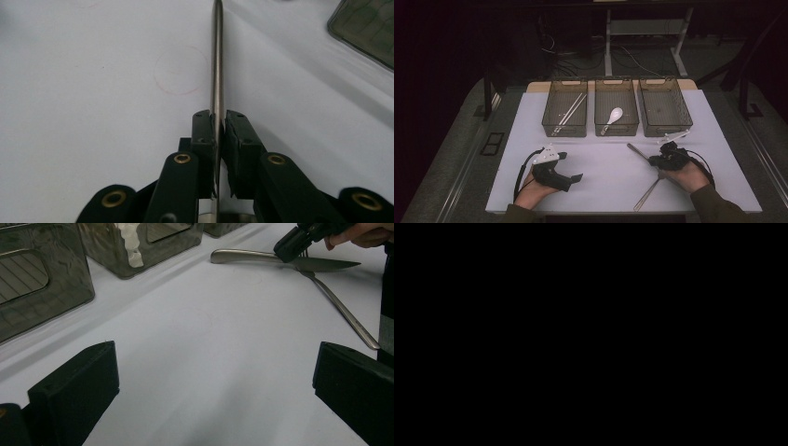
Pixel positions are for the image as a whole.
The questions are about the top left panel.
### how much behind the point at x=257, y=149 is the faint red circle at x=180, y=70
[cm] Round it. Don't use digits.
seven centimetres

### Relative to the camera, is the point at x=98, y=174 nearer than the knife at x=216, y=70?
nope

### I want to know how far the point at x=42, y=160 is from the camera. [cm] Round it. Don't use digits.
thirteen centimetres

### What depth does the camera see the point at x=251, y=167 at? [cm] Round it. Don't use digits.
seven centimetres

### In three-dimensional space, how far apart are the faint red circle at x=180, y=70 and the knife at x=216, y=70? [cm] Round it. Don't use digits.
five centimetres

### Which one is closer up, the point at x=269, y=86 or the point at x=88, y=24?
the point at x=269, y=86

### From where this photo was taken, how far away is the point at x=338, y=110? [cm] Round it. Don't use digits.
twelve centimetres

